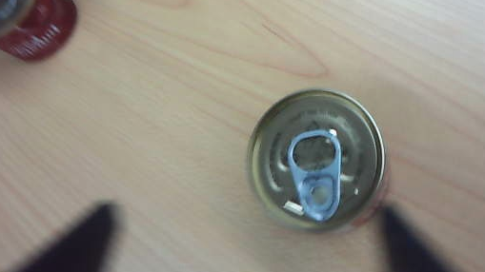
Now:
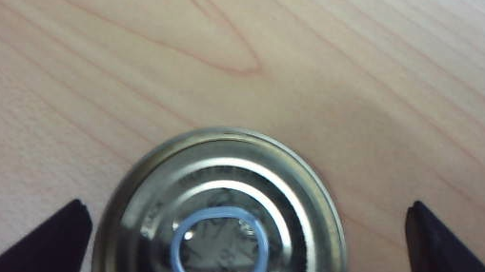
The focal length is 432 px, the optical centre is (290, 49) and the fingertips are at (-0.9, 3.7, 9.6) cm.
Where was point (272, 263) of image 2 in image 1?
[344, 156]
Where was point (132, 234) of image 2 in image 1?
[266, 151]
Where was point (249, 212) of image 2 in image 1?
[328, 132]
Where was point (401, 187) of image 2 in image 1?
[424, 134]
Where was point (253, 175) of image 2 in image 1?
[329, 113]
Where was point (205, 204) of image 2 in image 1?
[304, 131]
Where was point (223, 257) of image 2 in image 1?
[317, 157]
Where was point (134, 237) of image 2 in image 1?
[267, 152]
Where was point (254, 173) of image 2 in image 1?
[330, 112]
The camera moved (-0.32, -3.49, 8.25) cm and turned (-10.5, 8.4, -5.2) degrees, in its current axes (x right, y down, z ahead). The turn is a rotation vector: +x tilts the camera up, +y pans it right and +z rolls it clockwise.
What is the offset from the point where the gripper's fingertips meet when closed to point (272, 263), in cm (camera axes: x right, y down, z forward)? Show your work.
Match in image 1: (344, 156)
Lens distortion: small
With the camera's turn undone = (344, 156) rotated by (10.5, -8.4, 5.2) degrees = (274, 76)
Disparity in y = 76 - 263 = -187 px
Pixels from centre = 76 - 49 = 27 px
Depth = (focal length * move down - pixels from centre * move ahead) / disparity = (432 * (-3.49) - 27 * 8.25) / (-187) = (-1507.68 - 222.75) / (-187) = -1730.43 / (-187) = 9.3 cm
Right of the camera = (x - centre x) * depth / focal length = (272 - 290) * 9.3 / 432 = -0.4 cm
Down from the camera = (y - centre y) * depth / focal length = (263 - 49) * 9.3 / 432 = 4.6 cm
From the fingertips = (right, down, depth) - fingertips = (-0.4, 4.6, 9.3) - (-0.9, 3.7, 9.6) = (0.5, 0.9, -0.3) cm
If I closed now, would that point be between the fingertips? yes
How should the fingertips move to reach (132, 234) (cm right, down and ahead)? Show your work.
Match in image 1: (266, 151)
Lens distortion: small
With the camera's turn undone = (266, 151) rotated by (10.5, -8.4, 5.2) degrees = (197, 66)
Disparity in y = 66 - 234 = -168 px
Pixels from centre = 66 - 49 = 17 px
Depth = (focal length * move down - pixels from centre * move ahead) / disparity = (432 * (-3.49) - 17 * 8.25) / (-168) = (-1507.68 - 140.25) / (-168) = -1647.93 / (-168) = 9.8 cm
Right of the camera = (x - centre x) * depth / focal length = (132 - 290) * 9.8 / 432 = -3.6 cm
Down from the camera = (y - centre y) * depth / focal length = (234 - 49) * 9.8 / 432 = 4.2 cm
From the fingertips = (right, down, depth) - fingertips = (-3.6, 4.2, 9.8) - (-0.9, 3.7, 9.6) = (-2.7, 0.5, 0.2) cm
If I closed now, would that point be between the fingertips? maybe
